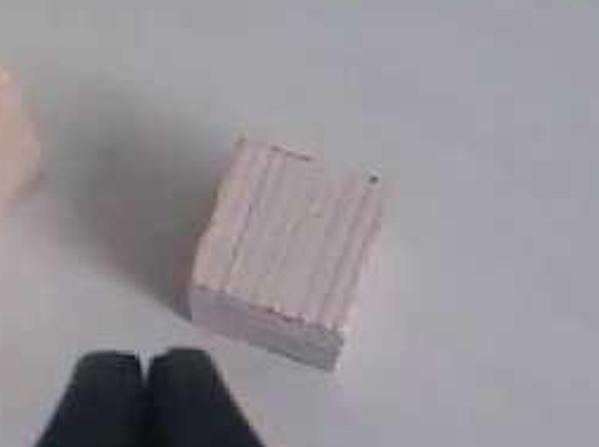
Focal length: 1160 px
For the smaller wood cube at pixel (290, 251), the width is 0.048 m.
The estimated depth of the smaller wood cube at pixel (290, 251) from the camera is 0.346 m.
